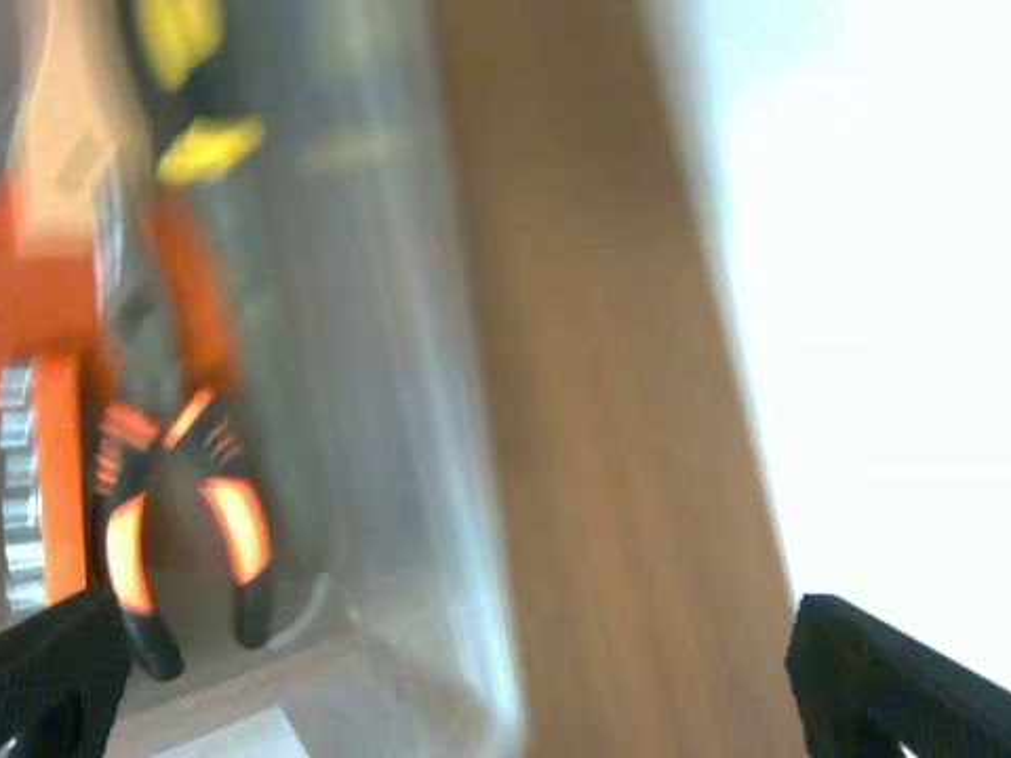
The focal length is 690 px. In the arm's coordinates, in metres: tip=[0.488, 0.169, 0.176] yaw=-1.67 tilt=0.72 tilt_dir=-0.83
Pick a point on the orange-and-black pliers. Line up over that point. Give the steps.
Orange-and-black pliers: at (152, 424)
Going straight down, the gripper lands at: (219, 508)
Offset right in the image ≈ -0.023 m
Offset up in the image ≈ 0.029 m
Image right, in the arm's axes = (cos(yaw), sin(yaw)) = (cos(-1.67), sin(-1.67)) = (-0.099, -0.995)
Image up, in the arm's axes = (-sin(yaw), cos(yaw)) = (0.995, -0.099)
Move = offset right × image right + offset up × image up = -0.023 × (-0.099, -0.995) + 0.029 × (0.995, -0.099) = (0.031, 0.020) m
New position = tip + move = (0.488, 0.169) + (0.031, 0.020) = (0.519, 0.189) m
Length of the move = √(0.031² + 0.020²) = 0.037 m
Lined up already (within 0.02 m)? 0.037 ≥ 0.02, so no
